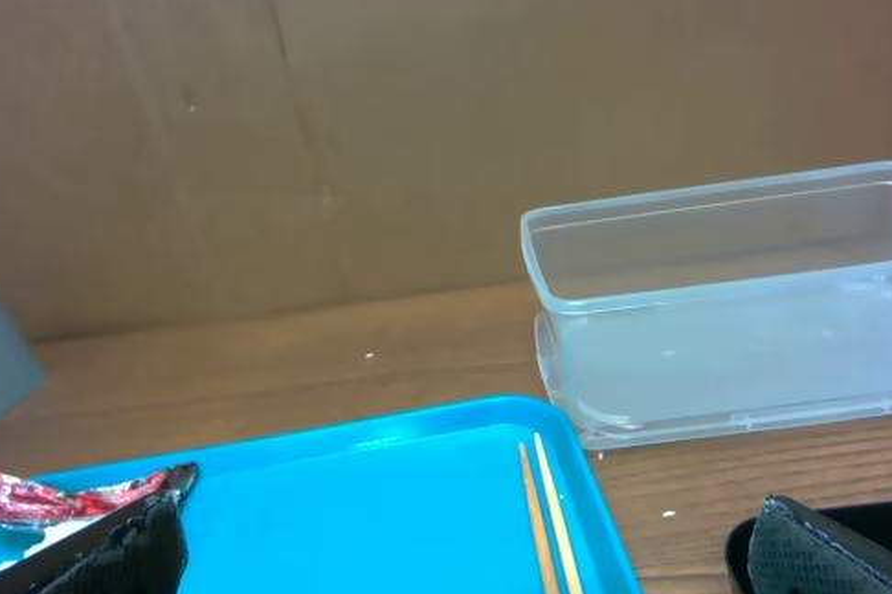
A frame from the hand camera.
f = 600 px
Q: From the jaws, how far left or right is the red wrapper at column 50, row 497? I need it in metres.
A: 0.262 left
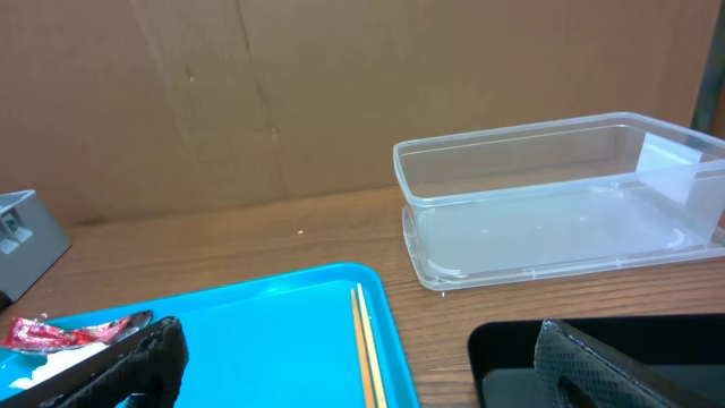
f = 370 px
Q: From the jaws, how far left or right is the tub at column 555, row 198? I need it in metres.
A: 0.178 right
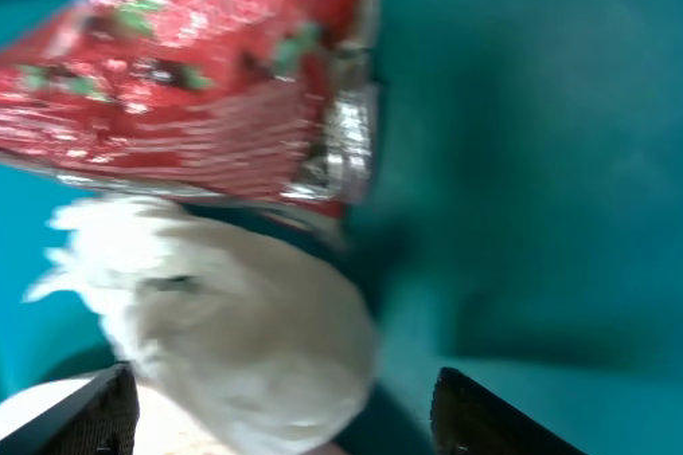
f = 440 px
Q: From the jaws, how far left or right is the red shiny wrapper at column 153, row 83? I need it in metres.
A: 0.028 left
